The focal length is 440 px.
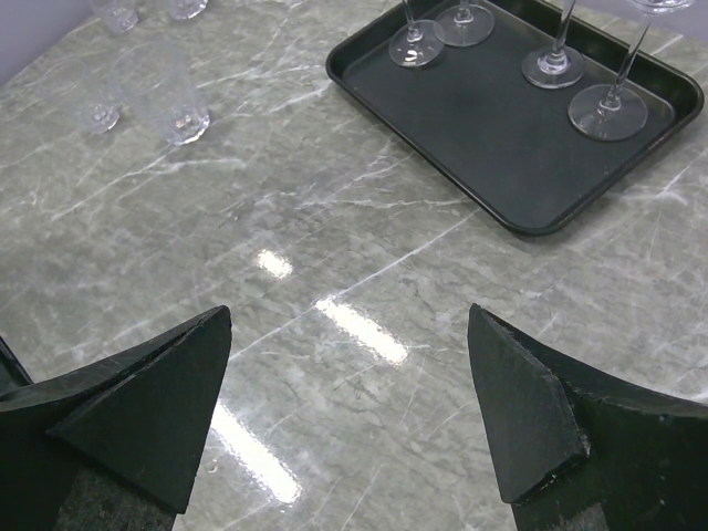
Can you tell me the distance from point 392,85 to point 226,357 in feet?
1.456

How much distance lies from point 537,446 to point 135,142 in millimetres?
599

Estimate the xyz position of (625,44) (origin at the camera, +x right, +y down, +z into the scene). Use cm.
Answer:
(27.2, -22.5, 44.3)

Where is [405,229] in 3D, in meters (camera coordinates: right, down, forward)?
(0.042, -0.033, 0.425)

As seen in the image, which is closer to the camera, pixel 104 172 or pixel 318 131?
pixel 318 131

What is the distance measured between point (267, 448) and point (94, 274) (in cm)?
28.1

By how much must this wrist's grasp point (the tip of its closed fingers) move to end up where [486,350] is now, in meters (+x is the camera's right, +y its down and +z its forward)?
(0.041, 0.006, -0.024)

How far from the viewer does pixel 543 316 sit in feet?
1.196

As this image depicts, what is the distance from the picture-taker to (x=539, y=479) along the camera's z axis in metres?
0.087

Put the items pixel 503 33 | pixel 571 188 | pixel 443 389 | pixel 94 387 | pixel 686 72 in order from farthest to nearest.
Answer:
1. pixel 503 33
2. pixel 686 72
3. pixel 571 188
4. pixel 443 389
5. pixel 94 387

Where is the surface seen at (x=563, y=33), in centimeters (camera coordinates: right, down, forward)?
(20.5, -23.4, 43.8)

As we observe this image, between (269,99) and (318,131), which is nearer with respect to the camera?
(318,131)

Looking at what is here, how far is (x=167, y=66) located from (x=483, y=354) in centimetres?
60.3

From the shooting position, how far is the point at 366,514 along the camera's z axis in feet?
1.071

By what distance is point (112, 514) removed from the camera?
0.082m

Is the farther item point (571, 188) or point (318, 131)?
point (318, 131)

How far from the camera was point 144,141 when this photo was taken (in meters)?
0.550

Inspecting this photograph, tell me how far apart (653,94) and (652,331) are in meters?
0.252

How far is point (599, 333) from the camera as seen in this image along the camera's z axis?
1.150 ft

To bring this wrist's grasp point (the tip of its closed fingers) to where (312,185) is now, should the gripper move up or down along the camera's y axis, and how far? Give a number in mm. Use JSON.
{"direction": "up", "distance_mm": 102}

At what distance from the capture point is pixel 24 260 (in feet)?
1.647

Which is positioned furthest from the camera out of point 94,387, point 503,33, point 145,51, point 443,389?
point 145,51

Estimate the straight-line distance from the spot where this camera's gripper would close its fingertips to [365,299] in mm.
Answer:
252

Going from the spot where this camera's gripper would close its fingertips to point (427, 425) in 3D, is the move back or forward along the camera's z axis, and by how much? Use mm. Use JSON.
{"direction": "forward", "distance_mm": 196}

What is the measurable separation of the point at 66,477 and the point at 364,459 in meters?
0.304

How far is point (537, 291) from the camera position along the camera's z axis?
37.5cm

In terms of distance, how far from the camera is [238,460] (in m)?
0.361
